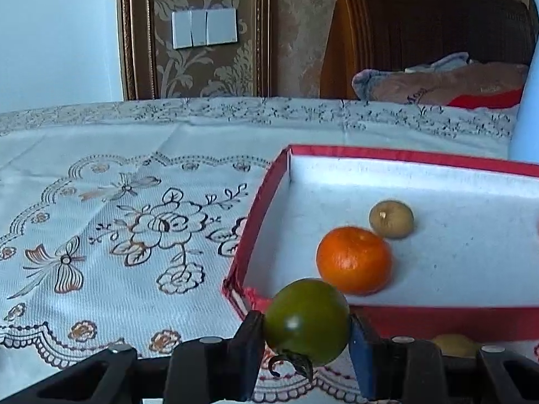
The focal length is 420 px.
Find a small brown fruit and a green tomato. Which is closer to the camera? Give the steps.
Small brown fruit: at (391, 219), depth ≈ 28.4 cm
Green tomato: at (308, 316), depth ≈ 14.3 cm
Depths: 14.3 < 28.4
Closer: green tomato
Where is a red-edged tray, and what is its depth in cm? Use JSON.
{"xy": [477, 271], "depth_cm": 26.5}
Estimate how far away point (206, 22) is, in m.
0.91
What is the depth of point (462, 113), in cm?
62.3
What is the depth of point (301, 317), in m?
0.14
